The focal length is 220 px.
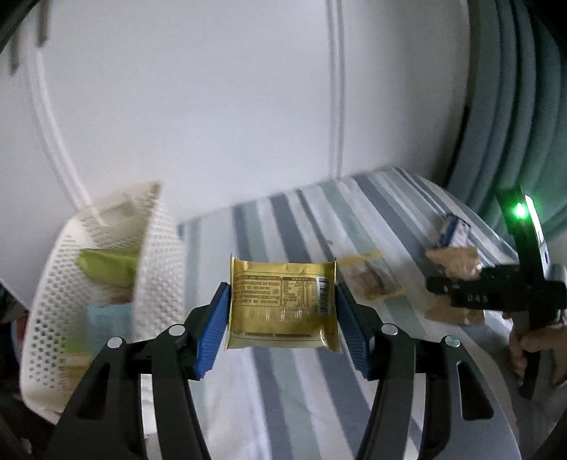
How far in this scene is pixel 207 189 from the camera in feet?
1.121

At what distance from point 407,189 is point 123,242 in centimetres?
53.0

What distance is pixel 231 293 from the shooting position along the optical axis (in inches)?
4.23

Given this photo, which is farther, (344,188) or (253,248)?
(344,188)

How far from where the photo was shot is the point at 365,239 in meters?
0.308

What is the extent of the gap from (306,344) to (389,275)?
20.1 centimetres

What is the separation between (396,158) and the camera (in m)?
0.447

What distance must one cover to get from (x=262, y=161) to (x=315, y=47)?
0.677 ft

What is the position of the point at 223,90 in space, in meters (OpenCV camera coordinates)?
(-0.081, -0.190, 0.253)

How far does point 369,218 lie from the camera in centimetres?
34.1

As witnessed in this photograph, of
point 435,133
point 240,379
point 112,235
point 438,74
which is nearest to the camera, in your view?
point 240,379

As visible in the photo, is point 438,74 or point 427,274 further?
point 438,74

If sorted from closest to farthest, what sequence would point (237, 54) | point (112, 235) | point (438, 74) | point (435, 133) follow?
point (237, 54) < point (112, 235) < point (438, 74) < point (435, 133)

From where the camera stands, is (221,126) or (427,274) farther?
(221,126)

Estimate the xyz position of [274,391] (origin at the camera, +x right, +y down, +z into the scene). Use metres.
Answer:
(-0.008, 0.151, 0.170)

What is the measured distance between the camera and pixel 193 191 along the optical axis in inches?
13.12

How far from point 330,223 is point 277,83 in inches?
8.90

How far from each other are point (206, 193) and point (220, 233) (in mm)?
70

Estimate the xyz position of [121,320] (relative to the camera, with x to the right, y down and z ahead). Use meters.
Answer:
(-0.145, 0.081, 0.149)

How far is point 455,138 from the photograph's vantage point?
48.2cm

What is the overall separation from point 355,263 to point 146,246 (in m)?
0.241

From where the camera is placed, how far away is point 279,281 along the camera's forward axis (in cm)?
11.1

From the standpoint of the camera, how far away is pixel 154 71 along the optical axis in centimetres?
19.7
